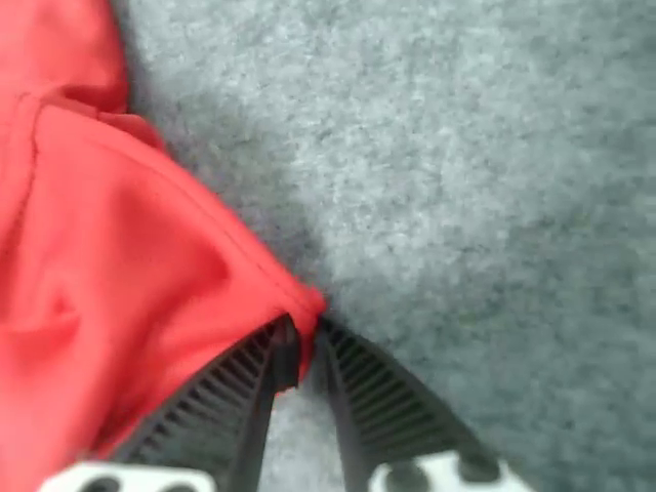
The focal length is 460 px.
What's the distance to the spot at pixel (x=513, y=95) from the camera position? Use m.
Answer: roughly 0.120 metres
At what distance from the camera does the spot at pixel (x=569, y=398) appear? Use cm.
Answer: roughly 10.9 centimetres
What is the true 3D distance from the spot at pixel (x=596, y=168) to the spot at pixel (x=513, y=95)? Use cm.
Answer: roughly 2.8 centimetres
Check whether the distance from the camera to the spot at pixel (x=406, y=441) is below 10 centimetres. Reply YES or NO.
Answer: YES
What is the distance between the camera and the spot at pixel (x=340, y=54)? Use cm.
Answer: roughly 14.2 centimetres
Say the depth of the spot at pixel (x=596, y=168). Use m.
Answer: roughly 0.111 metres
